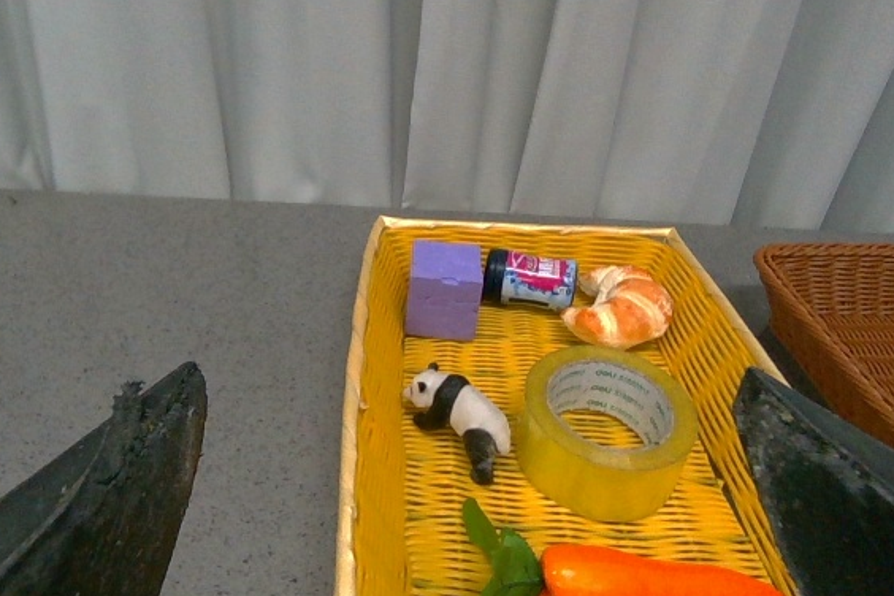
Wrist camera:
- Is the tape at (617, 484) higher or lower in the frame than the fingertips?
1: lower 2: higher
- 1
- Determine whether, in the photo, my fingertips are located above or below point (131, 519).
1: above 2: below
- 1
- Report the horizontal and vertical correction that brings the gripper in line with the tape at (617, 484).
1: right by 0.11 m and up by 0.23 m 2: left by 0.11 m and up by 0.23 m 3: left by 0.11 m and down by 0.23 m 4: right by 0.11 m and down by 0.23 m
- 4
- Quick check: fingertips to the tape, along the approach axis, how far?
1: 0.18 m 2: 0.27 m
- 1
